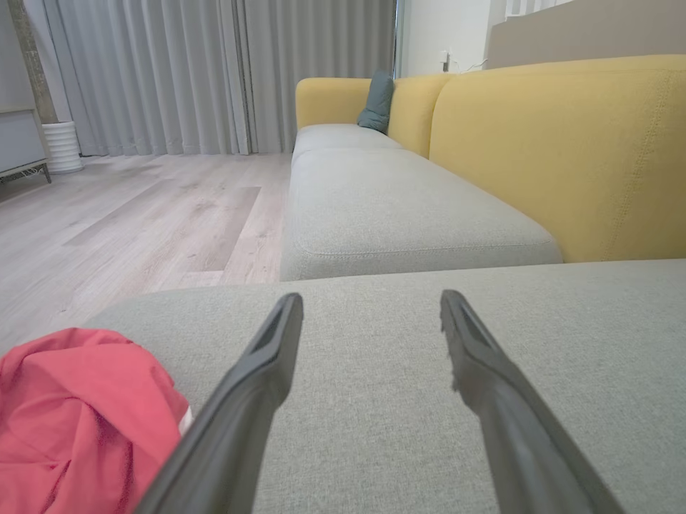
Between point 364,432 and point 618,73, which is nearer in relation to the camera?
point 364,432

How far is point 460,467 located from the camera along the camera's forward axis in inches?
8.32

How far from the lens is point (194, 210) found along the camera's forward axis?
194.2 centimetres

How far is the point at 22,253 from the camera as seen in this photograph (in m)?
1.469

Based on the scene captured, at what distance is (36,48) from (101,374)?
11.708ft

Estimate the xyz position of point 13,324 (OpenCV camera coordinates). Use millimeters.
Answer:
(-940, 193, 1019)

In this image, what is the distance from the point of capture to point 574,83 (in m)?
0.715

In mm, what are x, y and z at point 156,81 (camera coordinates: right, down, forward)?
(-1703, -1606, 3335)

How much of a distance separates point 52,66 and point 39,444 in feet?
13.427

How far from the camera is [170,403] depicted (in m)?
0.223

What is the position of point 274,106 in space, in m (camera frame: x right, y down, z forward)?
(-0.669, -1.476, 3.535)

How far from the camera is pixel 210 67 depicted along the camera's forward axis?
331.4cm

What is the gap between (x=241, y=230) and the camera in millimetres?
1678

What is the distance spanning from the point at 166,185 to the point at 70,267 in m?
1.255

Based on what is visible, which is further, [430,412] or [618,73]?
[618,73]

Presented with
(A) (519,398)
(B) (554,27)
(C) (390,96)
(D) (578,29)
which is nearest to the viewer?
(A) (519,398)

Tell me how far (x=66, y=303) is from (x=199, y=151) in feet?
9.273

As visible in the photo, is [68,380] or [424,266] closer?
[68,380]

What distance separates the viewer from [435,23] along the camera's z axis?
2331 millimetres

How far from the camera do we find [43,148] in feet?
8.245

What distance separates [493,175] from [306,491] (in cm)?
102.4

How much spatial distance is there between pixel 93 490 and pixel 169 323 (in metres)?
0.223

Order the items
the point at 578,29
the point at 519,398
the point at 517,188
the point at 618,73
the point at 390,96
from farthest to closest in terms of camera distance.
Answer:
the point at 390,96, the point at 578,29, the point at 517,188, the point at 618,73, the point at 519,398
